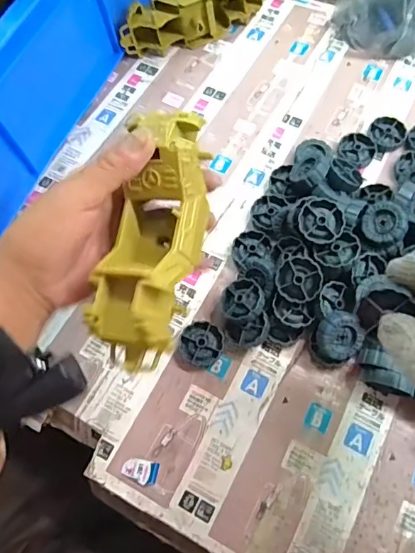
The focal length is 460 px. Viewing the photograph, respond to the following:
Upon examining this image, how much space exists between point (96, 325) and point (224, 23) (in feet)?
1.48

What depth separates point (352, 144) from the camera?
1.551 feet

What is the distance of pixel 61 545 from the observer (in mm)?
439

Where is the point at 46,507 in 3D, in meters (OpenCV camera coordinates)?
(-0.155, 0.222, 0.452)

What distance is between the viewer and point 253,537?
13.95 inches

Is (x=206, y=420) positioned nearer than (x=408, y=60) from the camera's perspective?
Yes

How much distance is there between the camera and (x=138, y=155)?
0.29 m

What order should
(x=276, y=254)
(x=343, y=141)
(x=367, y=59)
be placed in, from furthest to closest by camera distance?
(x=367, y=59) > (x=343, y=141) > (x=276, y=254)

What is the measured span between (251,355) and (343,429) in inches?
3.87

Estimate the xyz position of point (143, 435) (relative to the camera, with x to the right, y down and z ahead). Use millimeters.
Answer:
(-53, 134, 390)

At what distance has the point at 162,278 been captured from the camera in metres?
0.28

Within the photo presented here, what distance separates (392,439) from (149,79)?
1.546 ft

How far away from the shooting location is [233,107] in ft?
1.70

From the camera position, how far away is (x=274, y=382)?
15.61 inches

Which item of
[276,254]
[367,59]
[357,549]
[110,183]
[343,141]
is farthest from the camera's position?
[367,59]

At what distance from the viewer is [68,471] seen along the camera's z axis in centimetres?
45.9

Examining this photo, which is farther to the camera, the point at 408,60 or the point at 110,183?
the point at 408,60

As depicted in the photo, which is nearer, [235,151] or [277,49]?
[235,151]

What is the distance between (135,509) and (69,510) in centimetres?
11.3

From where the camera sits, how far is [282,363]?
1.320 ft

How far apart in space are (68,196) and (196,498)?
0.25 metres

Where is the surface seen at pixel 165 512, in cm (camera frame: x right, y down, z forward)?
(-3.3, 18.7, 36.8)

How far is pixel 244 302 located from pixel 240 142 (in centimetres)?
19.4
